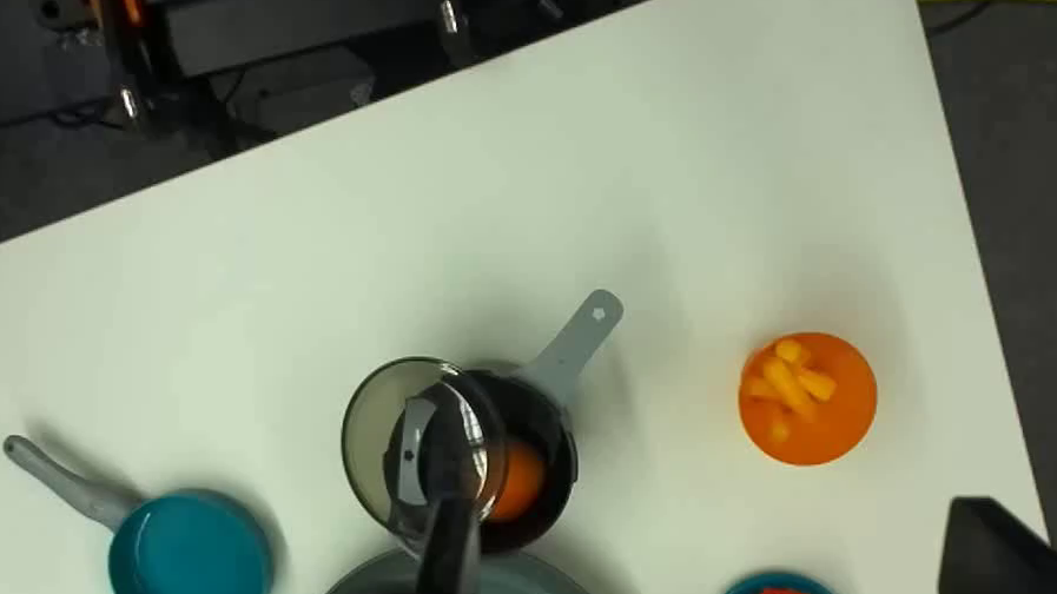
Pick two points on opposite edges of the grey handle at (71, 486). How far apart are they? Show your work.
Actual size ≈ 9.4 cm
Edges: (3, 448), (126, 516)
Size in pixels = √((126 − 3)² + (516 − 448)²) = 141 px
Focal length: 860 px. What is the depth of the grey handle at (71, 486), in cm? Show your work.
Distance = focal length × actual size ÷ size in pixels = 860 × 9.4 ÷ 141 = 57.3 cm
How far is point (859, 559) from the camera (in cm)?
59.2
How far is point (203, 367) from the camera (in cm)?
60.4
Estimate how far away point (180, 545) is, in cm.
62.6
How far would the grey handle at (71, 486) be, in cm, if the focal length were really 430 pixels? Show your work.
Distance = focal length × actual size ÷ size in pixels = 430 × 9.4 ÷ 141 = 28.7 cm
